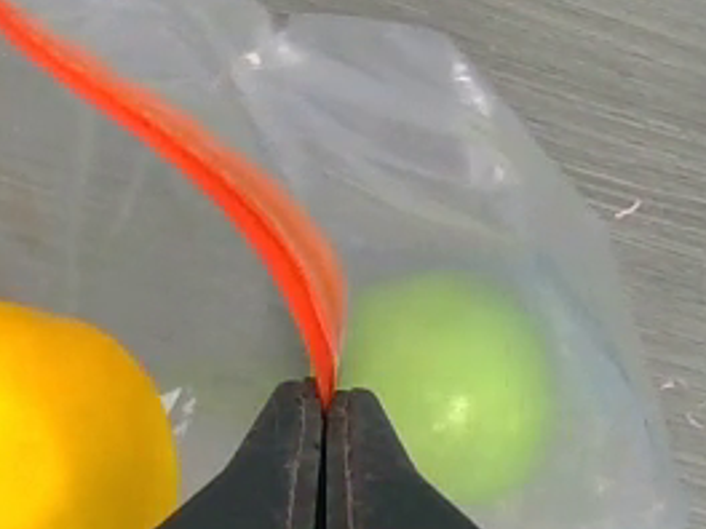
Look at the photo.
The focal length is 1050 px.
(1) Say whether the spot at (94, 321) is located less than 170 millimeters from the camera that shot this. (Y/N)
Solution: N.
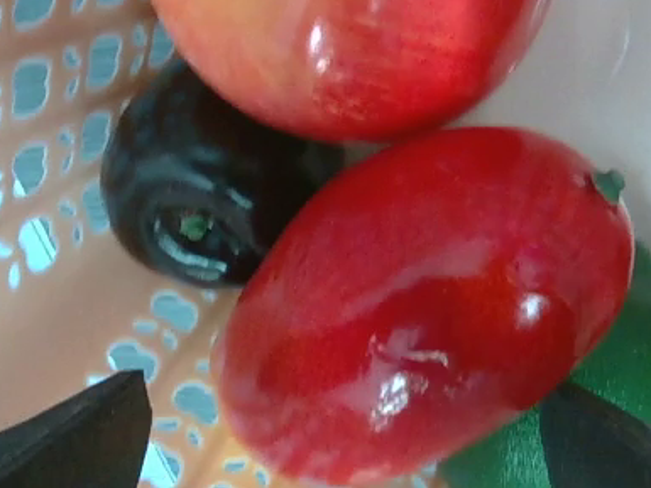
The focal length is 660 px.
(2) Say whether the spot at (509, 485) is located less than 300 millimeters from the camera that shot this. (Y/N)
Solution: Y.
